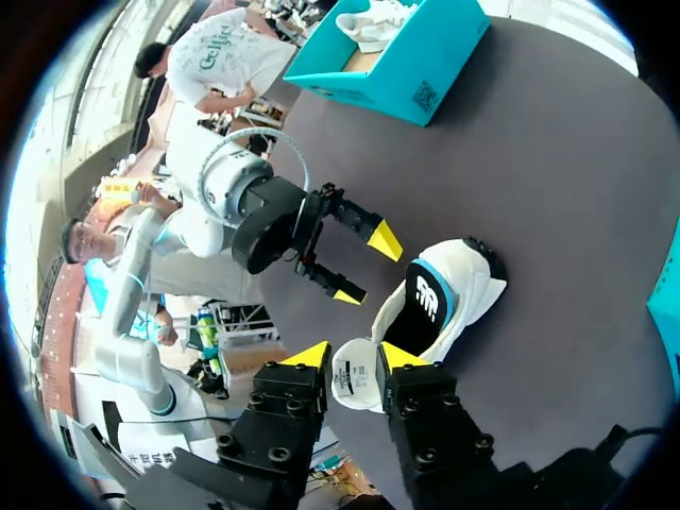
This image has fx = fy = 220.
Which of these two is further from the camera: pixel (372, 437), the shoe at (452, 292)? Pixel (372, 437)
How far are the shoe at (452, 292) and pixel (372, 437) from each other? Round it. 39 cm
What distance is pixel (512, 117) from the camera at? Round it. 20 cm
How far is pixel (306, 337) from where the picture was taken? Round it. 52 cm
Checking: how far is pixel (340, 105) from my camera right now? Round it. 45 cm
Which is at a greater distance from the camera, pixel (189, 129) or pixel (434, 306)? Pixel (189, 129)
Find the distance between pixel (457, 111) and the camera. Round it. 26 cm
